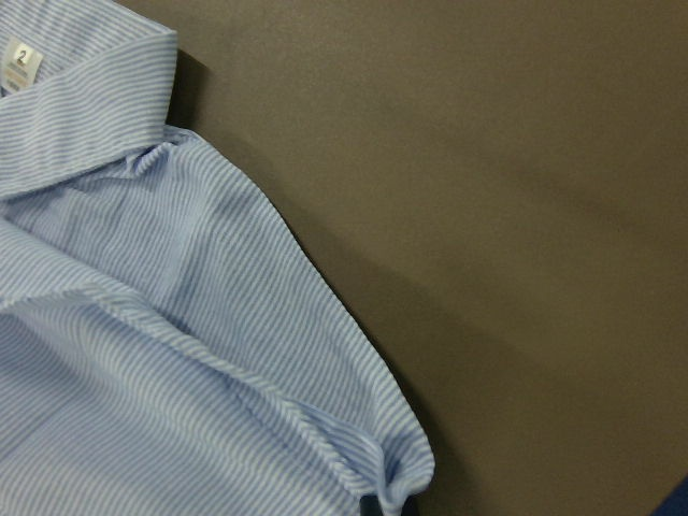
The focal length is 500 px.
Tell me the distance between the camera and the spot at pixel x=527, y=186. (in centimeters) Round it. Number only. 18
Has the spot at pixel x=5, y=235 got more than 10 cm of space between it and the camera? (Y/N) Y
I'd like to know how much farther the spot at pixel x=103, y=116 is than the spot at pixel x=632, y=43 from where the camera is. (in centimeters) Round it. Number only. 4
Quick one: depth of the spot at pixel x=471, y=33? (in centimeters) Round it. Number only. 19
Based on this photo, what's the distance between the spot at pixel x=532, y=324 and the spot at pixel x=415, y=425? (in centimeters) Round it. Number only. 5
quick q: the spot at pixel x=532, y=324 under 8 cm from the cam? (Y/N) N
